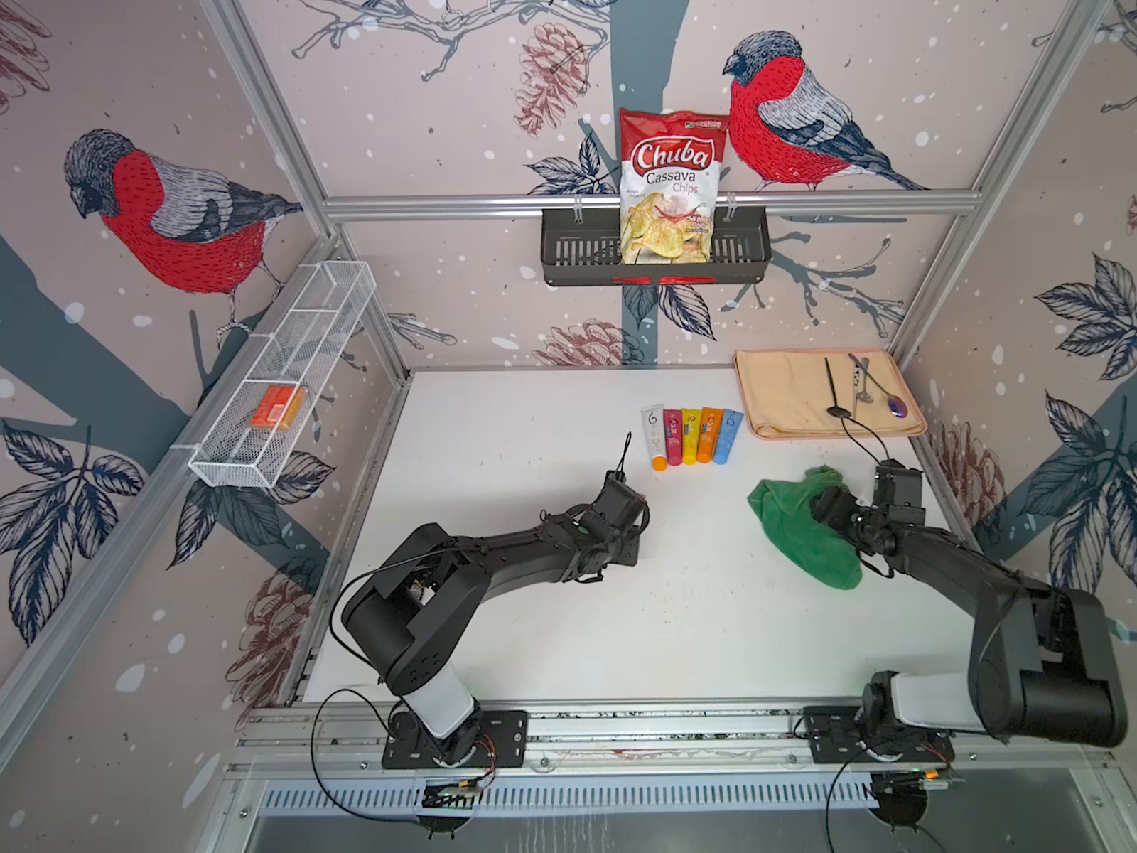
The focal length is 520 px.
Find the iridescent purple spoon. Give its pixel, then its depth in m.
(897, 408), 1.147 m
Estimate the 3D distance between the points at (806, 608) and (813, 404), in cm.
45.7
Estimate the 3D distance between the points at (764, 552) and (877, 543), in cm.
26.4
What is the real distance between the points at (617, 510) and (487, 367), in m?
0.691
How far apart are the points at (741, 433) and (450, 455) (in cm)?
61.5
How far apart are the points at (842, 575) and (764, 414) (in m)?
0.370
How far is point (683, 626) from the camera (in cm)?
85.5
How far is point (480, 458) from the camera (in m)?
1.072
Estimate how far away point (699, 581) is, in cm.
89.9
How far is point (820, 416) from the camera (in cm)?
112.8
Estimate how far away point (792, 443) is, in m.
1.096
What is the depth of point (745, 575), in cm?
90.8
